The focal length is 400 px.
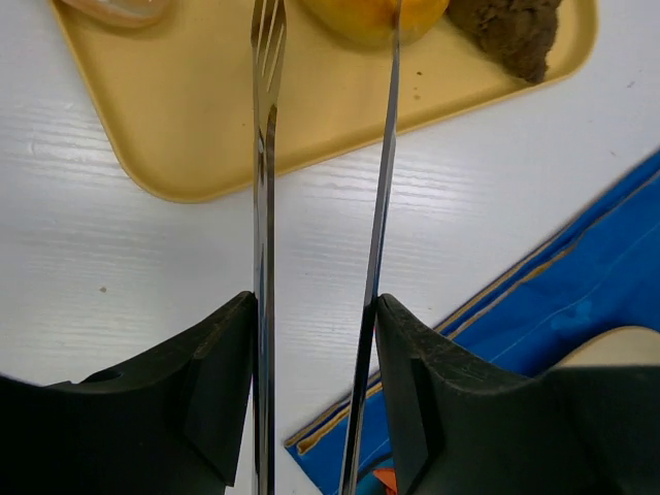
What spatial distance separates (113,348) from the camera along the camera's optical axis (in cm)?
22.4

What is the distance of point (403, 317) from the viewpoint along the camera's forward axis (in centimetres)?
11.3

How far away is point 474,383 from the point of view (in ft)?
0.22

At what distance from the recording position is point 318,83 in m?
0.23

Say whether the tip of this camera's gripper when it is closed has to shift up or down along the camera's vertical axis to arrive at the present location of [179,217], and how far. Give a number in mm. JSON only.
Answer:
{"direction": "up", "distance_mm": 36}

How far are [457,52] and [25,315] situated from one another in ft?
0.94

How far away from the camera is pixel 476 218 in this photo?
0.28 metres

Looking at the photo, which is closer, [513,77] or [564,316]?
[513,77]

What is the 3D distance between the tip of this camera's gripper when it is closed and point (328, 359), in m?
0.12

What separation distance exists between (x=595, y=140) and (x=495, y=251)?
11.2 centimetres

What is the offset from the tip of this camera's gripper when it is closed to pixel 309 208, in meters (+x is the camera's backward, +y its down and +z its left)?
(-0.091, -0.043, 0.008)

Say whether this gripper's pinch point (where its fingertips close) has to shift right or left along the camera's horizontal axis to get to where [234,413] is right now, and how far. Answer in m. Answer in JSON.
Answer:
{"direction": "left", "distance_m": 0.021}

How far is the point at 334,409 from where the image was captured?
268 mm

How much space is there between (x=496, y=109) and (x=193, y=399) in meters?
0.26

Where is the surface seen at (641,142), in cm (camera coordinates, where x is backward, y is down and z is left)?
(-30.4, -8.4, -23.6)

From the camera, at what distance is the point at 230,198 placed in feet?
0.74

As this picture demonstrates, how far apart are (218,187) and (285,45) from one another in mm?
83

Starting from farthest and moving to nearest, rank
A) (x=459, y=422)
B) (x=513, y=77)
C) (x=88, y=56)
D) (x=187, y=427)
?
(x=513, y=77)
(x=88, y=56)
(x=187, y=427)
(x=459, y=422)

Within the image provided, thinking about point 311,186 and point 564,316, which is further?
point 564,316

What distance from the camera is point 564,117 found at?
28.0 cm

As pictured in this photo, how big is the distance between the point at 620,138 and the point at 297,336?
278 millimetres

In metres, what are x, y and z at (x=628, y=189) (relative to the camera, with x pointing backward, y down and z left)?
(-0.303, -0.049, -0.225)

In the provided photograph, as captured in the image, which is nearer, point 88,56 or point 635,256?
point 88,56

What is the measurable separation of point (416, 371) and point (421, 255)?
19.5cm

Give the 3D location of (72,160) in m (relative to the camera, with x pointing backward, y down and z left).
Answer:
(-0.202, -0.047, 0.131)

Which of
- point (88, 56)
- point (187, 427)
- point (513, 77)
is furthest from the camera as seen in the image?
point (513, 77)

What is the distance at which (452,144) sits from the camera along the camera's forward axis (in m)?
0.26
